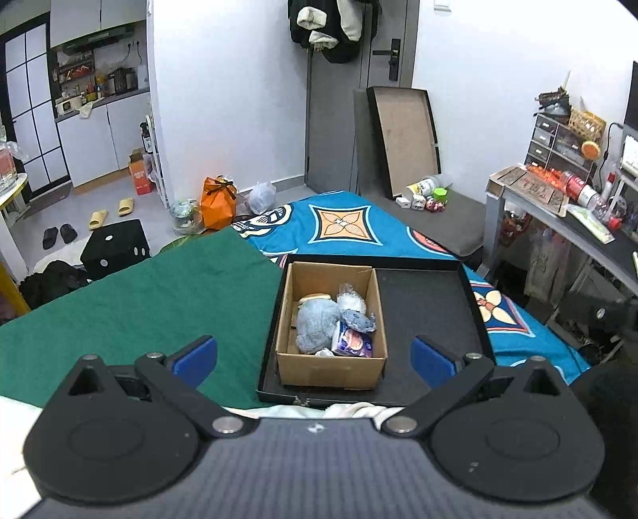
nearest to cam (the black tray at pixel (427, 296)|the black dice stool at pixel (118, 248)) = black tray
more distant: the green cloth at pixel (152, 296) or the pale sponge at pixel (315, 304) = green cloth
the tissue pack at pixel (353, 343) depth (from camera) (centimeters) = 45.6
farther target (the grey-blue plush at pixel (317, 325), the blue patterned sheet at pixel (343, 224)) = blue patterned sheet
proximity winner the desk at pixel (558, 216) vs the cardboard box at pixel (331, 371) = cardboard box
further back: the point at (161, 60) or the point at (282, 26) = point at (282, 26)
